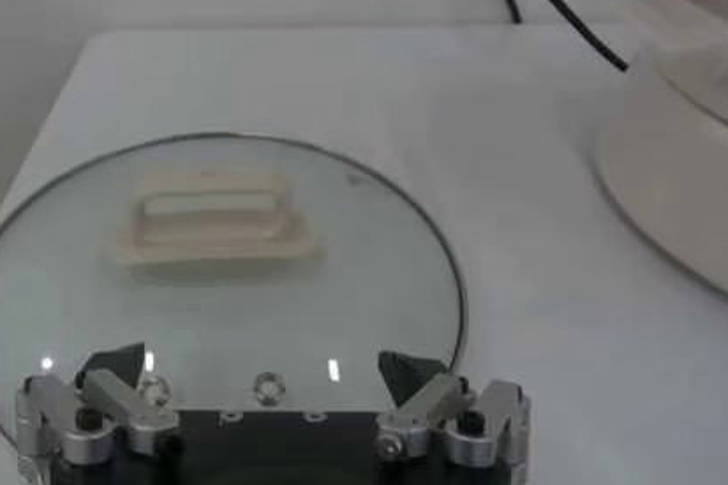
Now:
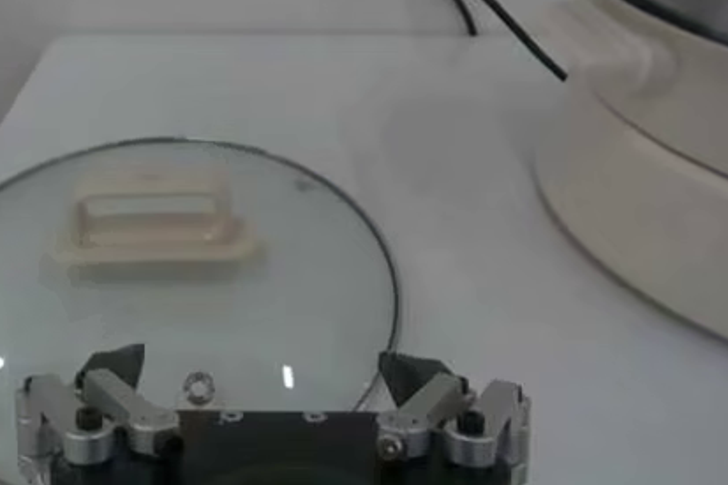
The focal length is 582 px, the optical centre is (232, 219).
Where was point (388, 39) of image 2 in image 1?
[432, 29]
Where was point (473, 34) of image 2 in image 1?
[517, 22]
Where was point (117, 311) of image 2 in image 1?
[177, 310]
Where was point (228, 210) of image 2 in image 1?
[289, 207]
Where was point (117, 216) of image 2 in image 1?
[176, 214]
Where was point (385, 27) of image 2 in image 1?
[428, 17]
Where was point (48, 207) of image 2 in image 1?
[101, 205]
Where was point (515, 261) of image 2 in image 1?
[580, 257]
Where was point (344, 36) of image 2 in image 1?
[386, 27]
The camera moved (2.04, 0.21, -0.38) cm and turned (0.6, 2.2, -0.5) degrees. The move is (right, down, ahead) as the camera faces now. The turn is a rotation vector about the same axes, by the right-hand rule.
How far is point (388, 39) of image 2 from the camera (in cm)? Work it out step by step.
Match in image 1: (432, 29)
Lens distortion: small
Without the rotation = (432, 29) rotated by (-0.6, -2.2, 0.5) degrees = (408, 40)
Shift in x = 408 − 388 = 20 px
Pixels from centre = 408 − 232 = 176 px
Depth = (focal length × move right − pixels from centre × move ahead) / shift = (582 × 2.04 − 176 × (-0.38)) / 20 = (1187.28 − (-66.88)) / 20 = 1254.16 / 20 = 62.7 cm
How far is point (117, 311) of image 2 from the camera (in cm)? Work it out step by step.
Match in image 1: (177, 310)
Lens distortion: small
Without the rotation = (177, 310) rotated by (-0.6, -2.2, 0.5) degrees = (153, 316)
Shift in x = 153 − 117 = 36 px
Pixels from centre = 153 − 232 = -79 px
Depth = (focal length × move right − pixels from centre × move ahead) / shift = (582 × 2.04 − (-79) × (-0.38)) / 36 = (1187.28 − 30.02) / 36 = 1157.26 / 36 = 32.1 cm
